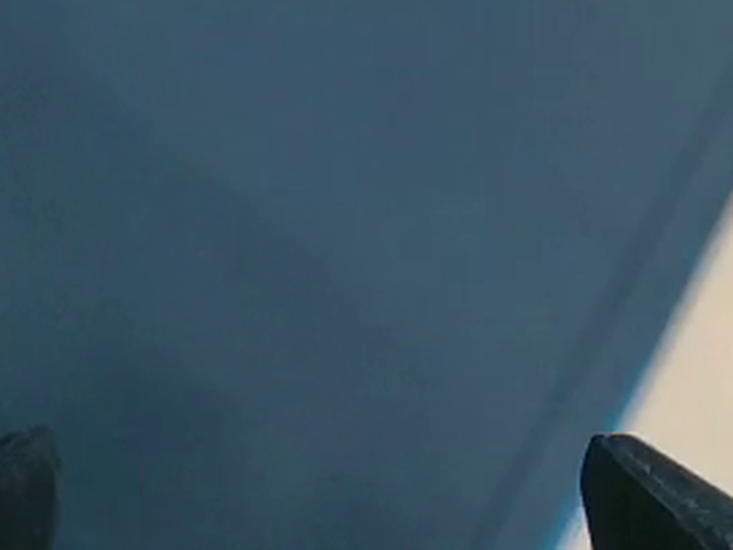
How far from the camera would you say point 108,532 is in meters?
0.170

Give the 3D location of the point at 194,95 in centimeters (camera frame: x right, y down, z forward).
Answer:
(-3.0, -3.2, 18.9)

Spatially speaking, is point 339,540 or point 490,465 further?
point 490,465

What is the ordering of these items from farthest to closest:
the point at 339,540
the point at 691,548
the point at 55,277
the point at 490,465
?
the point at 490,465, the point at 339,540, the point at 55,277, the point at 691,548

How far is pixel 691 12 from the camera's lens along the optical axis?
267 millimetres

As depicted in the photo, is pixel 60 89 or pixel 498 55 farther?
pixel 498 55

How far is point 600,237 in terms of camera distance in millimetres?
240

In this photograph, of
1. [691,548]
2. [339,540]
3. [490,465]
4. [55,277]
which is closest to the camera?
[691,548]

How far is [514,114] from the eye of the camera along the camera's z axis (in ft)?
0.755

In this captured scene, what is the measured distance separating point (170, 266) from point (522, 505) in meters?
0.091

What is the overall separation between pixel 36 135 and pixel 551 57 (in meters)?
0.119

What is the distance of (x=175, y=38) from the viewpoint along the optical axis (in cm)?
18.8

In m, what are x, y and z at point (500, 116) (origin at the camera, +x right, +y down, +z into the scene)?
(0.029, -0.034, 0.228)

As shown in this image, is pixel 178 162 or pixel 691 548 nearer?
pixel 691 548

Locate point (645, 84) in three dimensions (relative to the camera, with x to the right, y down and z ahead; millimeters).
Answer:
(67, -45, 254)

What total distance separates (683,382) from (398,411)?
0.453 ft

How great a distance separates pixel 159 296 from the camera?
18.0 cm

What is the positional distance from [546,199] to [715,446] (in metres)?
0.127

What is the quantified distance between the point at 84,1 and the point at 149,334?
0.057 meters

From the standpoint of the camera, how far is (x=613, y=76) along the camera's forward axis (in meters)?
0.249

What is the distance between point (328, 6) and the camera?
8.14 inches

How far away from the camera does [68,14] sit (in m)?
0.177

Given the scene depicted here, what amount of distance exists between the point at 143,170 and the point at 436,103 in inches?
2.62
